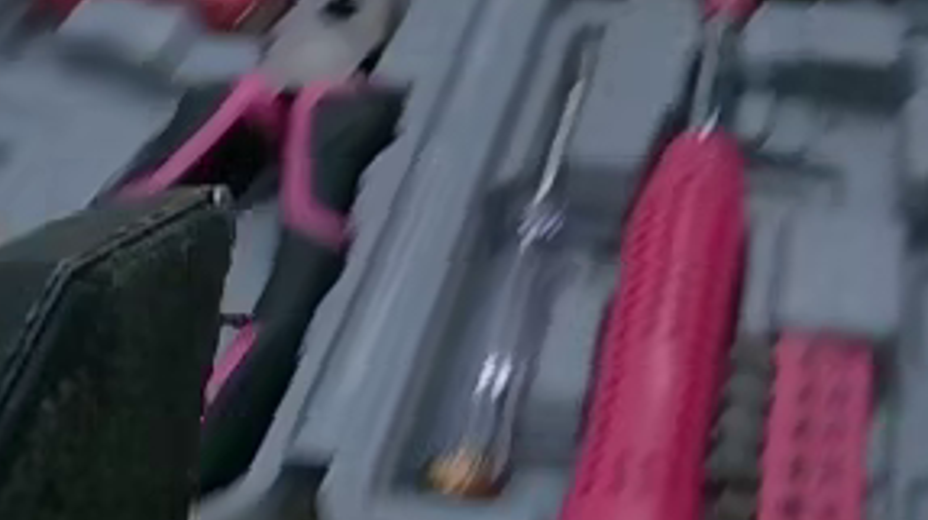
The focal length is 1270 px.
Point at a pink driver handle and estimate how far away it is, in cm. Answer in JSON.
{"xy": [632, 505], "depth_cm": 19.4}
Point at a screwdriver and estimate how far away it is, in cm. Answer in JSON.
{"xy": [473, 460], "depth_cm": 20.8}
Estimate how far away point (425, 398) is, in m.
0.215
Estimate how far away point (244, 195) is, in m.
0.255
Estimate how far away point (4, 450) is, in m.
0.062
